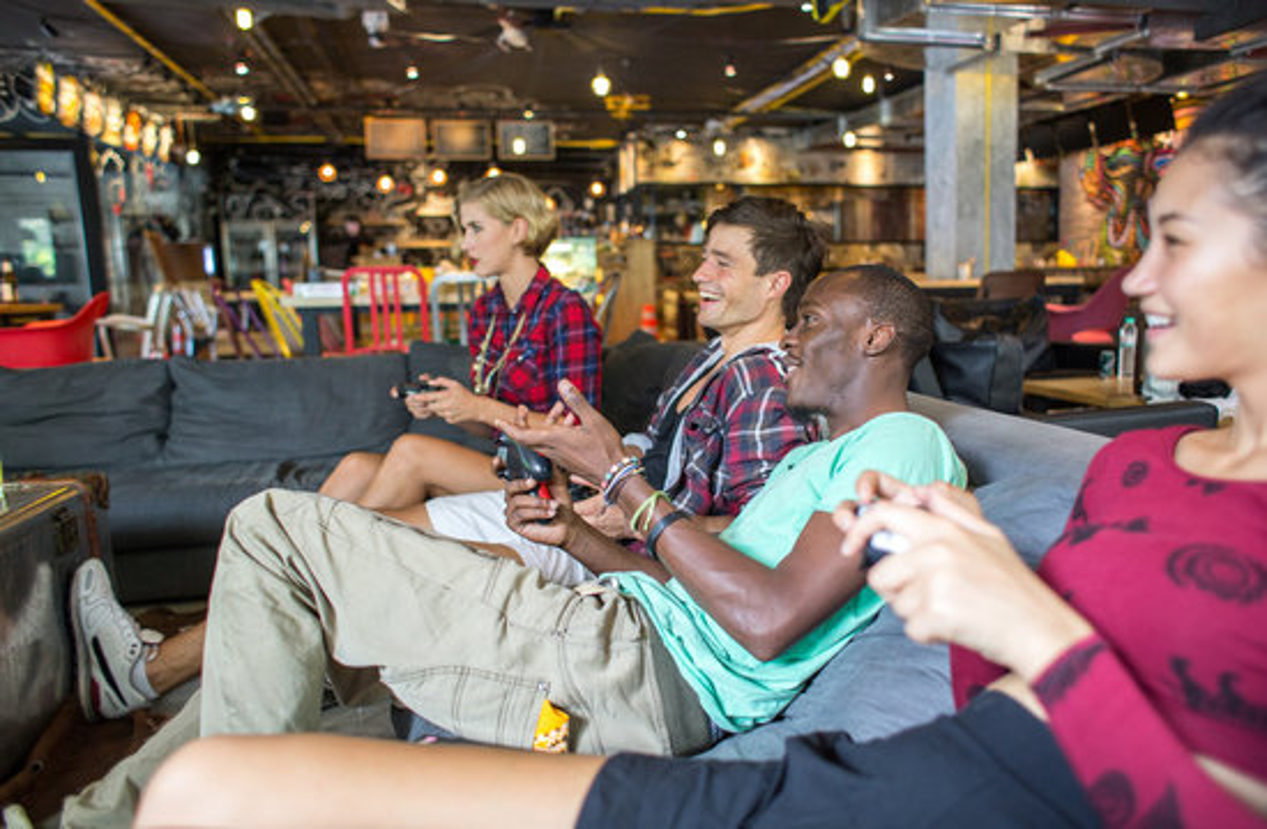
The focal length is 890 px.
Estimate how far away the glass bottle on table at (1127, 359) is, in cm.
359.0
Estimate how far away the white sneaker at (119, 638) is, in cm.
219.9
